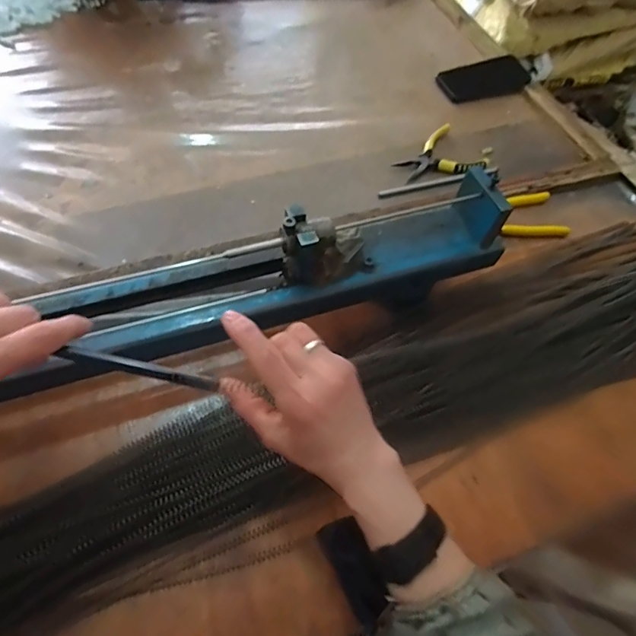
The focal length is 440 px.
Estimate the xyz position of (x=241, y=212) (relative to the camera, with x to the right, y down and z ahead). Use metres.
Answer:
(-0.110, -0.151, 0.636)

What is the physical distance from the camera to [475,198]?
48.6 centimetres

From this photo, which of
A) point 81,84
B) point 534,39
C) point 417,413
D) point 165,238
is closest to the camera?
point 417,413

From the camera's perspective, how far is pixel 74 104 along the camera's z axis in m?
0.71

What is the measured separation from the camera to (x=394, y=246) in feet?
1.64

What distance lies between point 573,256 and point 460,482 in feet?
1.22

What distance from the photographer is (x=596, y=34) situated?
152.7cm

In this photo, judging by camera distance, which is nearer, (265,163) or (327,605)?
(327,605)

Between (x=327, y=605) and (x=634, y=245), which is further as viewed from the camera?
(x=634, y=245)

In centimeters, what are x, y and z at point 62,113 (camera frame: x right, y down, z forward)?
(-40.0, -32.0, 69.4)

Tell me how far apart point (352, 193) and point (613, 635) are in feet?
2.62

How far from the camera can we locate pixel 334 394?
0.31 m

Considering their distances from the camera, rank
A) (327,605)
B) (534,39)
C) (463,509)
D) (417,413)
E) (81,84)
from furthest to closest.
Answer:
(534,39), (81,84), (417,413), (463,509), (327,605)

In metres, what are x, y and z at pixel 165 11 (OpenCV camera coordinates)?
(-0.299, -0.599, 0.867)

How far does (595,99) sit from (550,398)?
173.2cm

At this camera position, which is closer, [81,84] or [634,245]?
[634,245]

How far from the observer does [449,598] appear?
297 millimetres

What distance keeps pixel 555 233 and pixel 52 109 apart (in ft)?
2.59

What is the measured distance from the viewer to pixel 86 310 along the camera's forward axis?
17.00 inches

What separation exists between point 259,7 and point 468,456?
3.216 ft

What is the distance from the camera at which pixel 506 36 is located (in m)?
1.49

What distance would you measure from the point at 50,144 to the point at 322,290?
487 millimetres

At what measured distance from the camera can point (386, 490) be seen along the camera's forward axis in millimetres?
326
